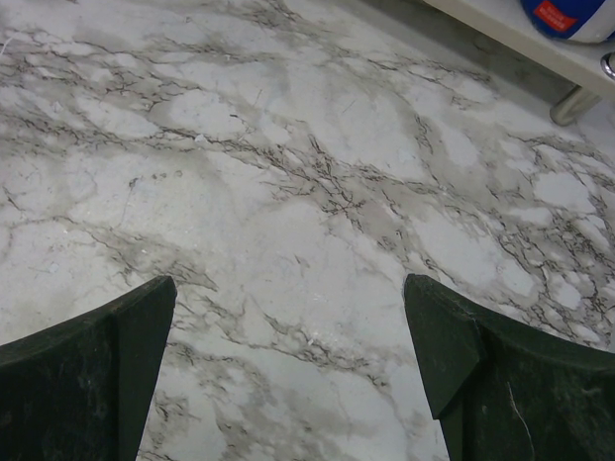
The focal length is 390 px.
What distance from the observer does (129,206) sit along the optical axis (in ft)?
0.991

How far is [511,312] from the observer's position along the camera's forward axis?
307 mm

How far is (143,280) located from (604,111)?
18.15 inches

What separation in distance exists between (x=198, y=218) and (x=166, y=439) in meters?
0.156

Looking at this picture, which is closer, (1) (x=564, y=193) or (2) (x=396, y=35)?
(1) (x=564, y=193)

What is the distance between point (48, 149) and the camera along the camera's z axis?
1.019ft

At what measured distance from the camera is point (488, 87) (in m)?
0.384

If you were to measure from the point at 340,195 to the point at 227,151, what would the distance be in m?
0.101

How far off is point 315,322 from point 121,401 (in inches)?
7.61

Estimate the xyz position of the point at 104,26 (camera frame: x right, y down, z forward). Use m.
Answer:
(-0.188, -0.190, 0.359)

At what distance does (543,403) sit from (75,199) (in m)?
0.325

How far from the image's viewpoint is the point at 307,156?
1.099ft

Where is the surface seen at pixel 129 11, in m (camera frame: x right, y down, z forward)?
(-0.169, -0.208, 0.368)

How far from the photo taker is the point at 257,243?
303 mm

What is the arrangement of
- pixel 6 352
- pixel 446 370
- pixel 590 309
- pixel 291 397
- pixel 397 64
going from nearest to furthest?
pixel 6 352
pixel 446 370
pixel 291 397
pixel 590 309
pixel 397 64

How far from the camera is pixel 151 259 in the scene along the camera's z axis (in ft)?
0.951

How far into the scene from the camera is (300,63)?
368mm

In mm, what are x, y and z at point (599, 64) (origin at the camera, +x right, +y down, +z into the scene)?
(241, -137, 320)

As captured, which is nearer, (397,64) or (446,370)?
(446,370)

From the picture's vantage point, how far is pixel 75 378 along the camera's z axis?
8.3 cm

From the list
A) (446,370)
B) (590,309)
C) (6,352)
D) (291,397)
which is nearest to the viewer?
(6,352)

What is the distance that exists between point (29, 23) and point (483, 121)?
42.8 centimetres

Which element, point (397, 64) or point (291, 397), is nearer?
point (291, 397)
